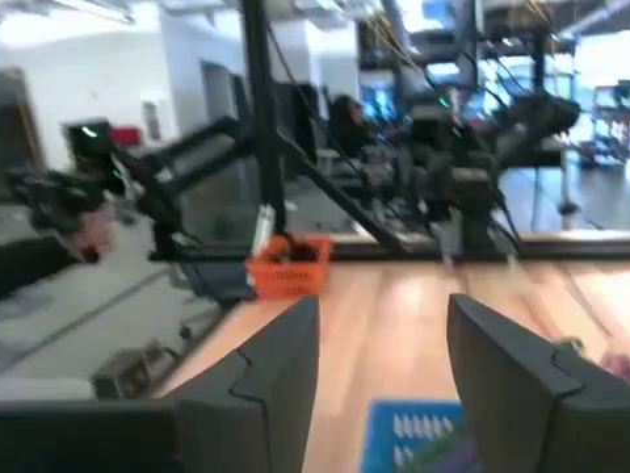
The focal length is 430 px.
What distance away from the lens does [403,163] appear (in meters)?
0.58

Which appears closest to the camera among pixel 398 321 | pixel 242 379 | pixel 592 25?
pixel 242 379

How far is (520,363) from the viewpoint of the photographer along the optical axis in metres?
0.07

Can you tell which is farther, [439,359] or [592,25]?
[592,25]

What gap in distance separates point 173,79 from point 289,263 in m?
4.78

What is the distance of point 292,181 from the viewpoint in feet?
2.55

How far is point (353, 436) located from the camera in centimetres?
35.5

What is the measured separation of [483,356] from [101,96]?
17.490 ft

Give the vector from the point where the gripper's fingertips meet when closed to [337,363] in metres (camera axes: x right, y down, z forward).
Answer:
(0.007, 0.120, 0.358)

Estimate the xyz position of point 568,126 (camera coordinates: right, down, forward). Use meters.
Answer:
(0.477, -0.206, 0.761)

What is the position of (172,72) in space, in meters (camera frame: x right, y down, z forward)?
(-1.549, -1.794, 4.807)

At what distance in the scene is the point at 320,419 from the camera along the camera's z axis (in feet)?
1.25

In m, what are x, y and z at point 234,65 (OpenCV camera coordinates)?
(-0.962, -2.070, 5.243)

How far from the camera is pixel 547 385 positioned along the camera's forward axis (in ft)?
0.20

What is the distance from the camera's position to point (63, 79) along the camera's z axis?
4537 mm

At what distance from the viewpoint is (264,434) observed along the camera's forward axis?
0.06 meters

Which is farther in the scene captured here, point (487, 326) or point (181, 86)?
point (181, 86)

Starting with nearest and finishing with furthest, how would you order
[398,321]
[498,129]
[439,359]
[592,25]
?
[439,359] < [398,321] < [498,129] < [592,25]

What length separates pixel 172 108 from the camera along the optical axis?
4.87 m

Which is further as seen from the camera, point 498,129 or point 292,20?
point 292,20

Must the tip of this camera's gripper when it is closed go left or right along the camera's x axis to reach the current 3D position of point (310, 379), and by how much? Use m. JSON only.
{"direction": "left", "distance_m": 0.020}

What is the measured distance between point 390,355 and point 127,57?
199.20 inches

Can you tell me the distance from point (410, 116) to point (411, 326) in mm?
292

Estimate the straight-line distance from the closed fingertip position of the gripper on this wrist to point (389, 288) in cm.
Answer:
55.1

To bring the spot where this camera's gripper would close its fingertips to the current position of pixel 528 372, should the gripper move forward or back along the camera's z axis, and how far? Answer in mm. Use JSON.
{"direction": "back", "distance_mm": 42}

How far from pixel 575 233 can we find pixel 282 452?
0.88 m

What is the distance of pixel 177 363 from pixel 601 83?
17.368 feet
